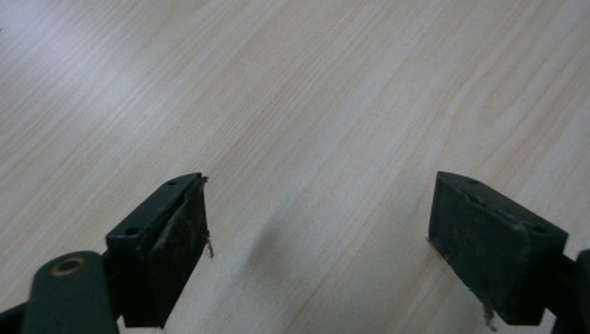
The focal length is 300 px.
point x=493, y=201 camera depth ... 7.2 cm.
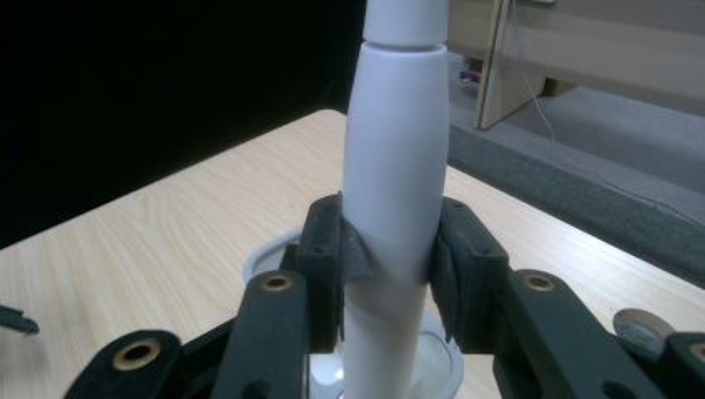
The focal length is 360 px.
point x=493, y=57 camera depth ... 154.3 cm.
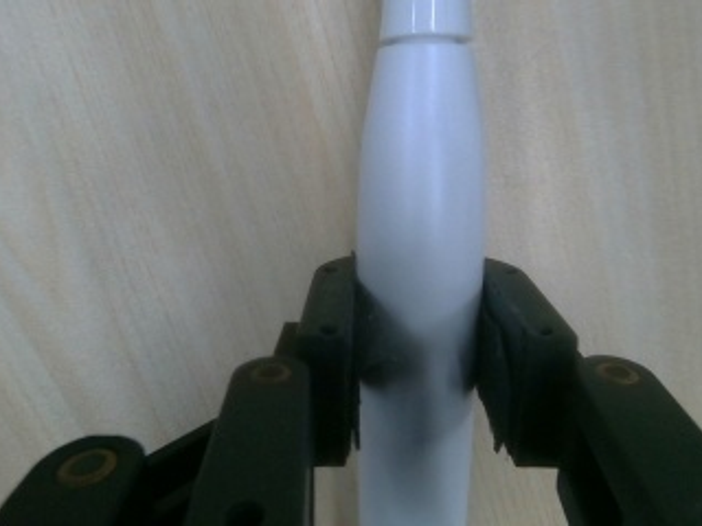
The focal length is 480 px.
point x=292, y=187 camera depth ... 11.4 cm.
